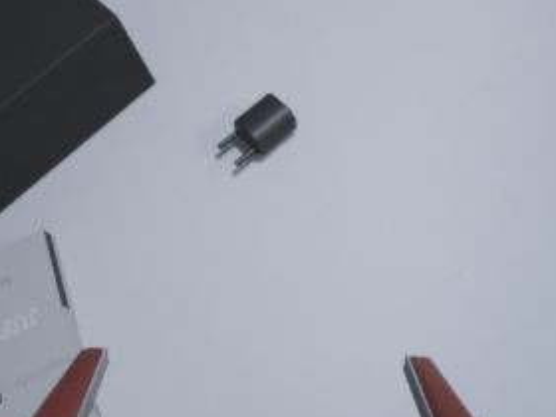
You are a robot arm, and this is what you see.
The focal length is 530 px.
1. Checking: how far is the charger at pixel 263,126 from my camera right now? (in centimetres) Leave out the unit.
34.5
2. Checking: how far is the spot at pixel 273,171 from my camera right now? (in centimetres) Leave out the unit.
35.8
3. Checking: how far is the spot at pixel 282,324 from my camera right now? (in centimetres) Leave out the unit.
31.5
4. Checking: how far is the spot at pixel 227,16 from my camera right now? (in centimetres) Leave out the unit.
42.3
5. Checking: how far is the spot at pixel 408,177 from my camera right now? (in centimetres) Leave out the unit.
34.1
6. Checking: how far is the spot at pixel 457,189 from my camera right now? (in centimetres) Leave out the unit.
33.2
